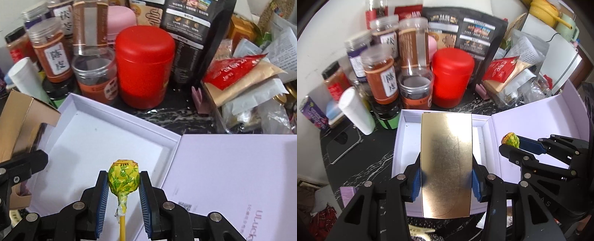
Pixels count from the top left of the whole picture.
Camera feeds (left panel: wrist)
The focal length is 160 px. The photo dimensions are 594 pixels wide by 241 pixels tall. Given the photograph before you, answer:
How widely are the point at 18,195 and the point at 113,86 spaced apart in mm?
248

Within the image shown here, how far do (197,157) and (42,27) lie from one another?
0.308m

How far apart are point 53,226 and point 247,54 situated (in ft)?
1.637

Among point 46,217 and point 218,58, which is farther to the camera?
point 218,58

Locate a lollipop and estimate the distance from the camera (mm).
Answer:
(124, 176), 101 mm

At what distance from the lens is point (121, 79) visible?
0.281 m

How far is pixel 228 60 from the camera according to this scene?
11.88 inches

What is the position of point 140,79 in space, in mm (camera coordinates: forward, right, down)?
(257, -12, -70)

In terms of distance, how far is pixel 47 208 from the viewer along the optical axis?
0.670 feet

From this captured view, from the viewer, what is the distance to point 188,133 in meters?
0.315

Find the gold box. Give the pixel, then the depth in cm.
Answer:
(25, 123), 8.9 cm

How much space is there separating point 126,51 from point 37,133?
0.572 feet

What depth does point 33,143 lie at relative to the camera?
0.325 feet

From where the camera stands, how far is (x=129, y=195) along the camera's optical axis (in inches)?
9.41

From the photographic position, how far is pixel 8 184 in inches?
2.32

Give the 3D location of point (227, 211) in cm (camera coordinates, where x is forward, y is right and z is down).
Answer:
(12.9, 8.7, 9.0)

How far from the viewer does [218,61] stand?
321mm

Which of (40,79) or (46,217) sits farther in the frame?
(40,79)

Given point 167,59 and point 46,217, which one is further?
point 167,59
